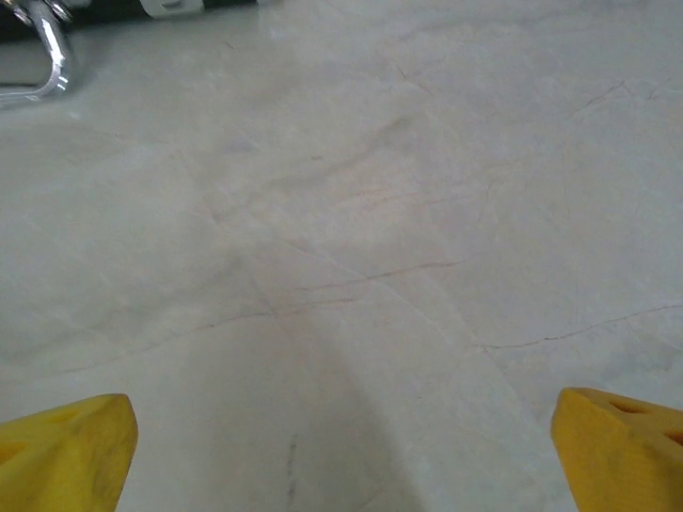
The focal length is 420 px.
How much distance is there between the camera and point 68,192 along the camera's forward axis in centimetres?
17.5

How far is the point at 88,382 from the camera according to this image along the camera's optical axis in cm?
14.7

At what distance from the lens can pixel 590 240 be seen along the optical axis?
6.42 inches

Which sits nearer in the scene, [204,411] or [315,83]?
[204,411]

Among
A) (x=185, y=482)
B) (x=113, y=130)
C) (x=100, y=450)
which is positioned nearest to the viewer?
(x=100, y=450)

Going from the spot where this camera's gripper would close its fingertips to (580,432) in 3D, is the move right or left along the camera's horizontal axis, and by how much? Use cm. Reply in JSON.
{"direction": "right", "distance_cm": 4.8}

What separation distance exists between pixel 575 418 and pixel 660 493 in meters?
0.021

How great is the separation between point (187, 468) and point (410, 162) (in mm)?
142

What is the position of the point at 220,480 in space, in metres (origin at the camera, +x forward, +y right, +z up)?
(0.135, -0.038, -0.072)

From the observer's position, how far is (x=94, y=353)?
0.494 ft

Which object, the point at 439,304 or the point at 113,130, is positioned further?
the point at 113,130

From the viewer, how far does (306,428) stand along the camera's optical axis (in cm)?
14.0

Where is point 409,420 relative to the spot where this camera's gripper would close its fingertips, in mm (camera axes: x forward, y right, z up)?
(48, 23, -20)

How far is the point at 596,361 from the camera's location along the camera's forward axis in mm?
146

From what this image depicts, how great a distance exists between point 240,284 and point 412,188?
79 millimetres

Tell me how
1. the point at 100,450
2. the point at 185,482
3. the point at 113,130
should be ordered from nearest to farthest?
the point at 100,450, the point at 185,482, the point at 113,130

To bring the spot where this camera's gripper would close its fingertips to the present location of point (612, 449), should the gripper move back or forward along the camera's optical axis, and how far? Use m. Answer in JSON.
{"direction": "back", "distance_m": 0.018}

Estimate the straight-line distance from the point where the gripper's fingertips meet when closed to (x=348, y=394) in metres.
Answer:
0.053

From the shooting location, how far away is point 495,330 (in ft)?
0.496

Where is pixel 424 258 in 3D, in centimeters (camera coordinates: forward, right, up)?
(16.2, 3.4, 0.0)

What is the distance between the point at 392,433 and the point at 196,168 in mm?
130

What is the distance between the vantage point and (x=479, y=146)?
18.0cm

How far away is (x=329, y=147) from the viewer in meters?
0.181

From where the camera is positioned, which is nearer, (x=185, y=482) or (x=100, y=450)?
(x=100, y=450)

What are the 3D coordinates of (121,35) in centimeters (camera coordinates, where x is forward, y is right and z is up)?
(20.6, -10.7, 11.0)

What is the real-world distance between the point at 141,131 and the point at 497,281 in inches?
6.46

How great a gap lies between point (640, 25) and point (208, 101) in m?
0.213
